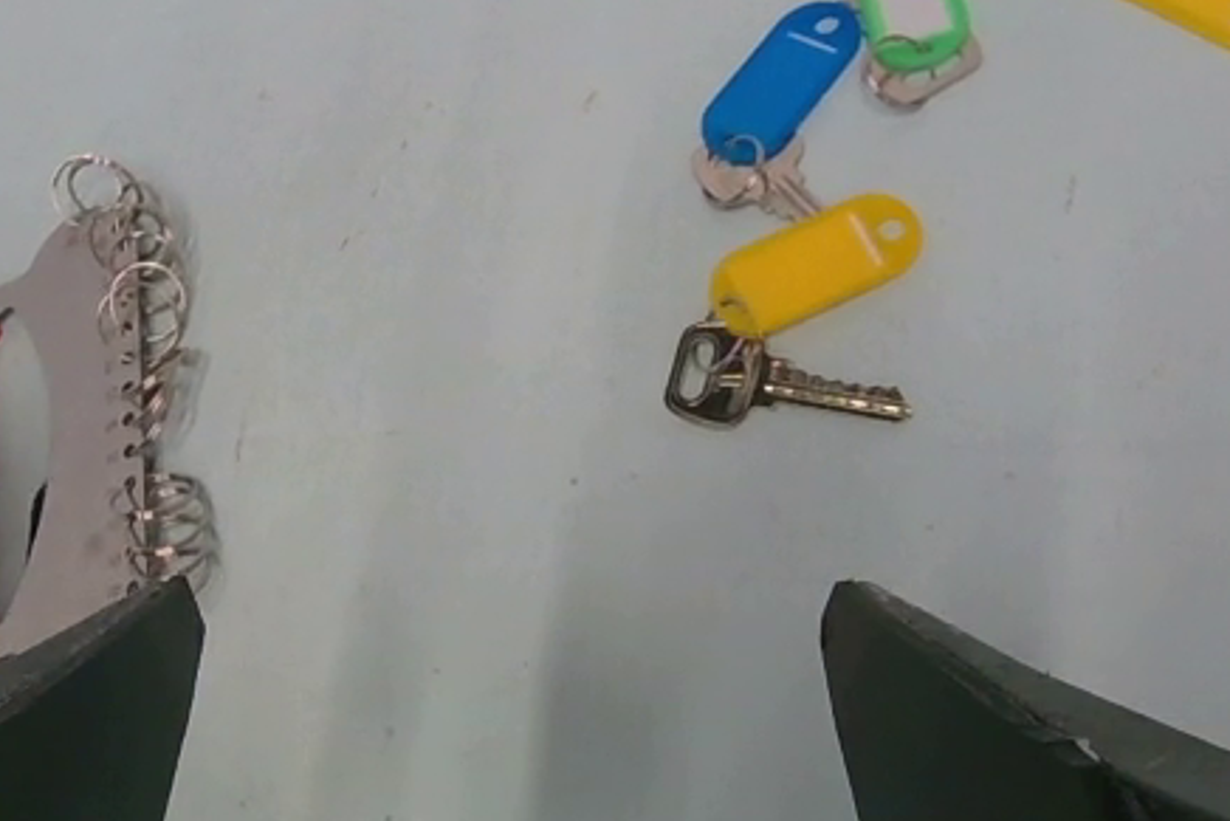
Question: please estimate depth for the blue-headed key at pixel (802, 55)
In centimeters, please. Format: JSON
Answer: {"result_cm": 26.7}

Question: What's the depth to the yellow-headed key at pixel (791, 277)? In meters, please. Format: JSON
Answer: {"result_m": 0.248}

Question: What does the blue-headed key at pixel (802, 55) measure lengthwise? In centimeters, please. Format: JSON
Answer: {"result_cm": 5.1}

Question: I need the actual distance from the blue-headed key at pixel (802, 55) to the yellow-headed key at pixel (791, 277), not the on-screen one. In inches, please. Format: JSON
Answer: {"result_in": 2.4}

